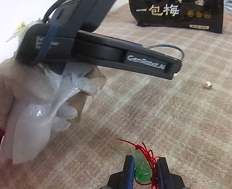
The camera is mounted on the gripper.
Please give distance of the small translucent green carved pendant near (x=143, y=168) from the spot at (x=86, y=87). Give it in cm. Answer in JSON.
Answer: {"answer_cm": 8.5}
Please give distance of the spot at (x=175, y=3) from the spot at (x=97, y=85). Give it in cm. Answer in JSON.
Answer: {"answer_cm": 30.7}
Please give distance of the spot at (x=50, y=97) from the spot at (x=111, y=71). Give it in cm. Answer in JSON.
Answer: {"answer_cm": 15.5}
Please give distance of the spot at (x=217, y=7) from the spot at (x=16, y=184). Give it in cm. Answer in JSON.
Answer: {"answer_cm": 47.9}
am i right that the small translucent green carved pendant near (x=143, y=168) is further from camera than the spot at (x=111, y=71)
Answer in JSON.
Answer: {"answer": false}
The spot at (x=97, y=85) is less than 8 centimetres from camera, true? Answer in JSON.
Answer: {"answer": false}
